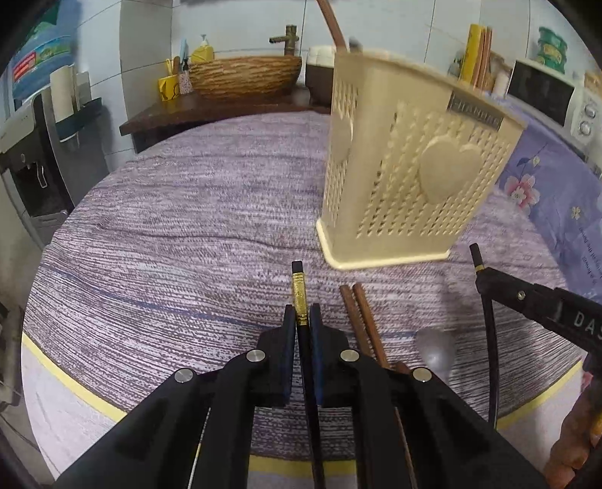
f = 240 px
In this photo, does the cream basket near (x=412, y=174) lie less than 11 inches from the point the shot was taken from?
Yep

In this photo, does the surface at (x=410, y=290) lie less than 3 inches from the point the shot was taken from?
Nope

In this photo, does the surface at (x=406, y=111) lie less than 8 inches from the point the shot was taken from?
Yep

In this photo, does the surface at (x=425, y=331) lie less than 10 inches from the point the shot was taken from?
Yep

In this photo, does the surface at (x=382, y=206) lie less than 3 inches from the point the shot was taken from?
Nope

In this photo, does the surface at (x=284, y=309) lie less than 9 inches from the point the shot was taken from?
Yep

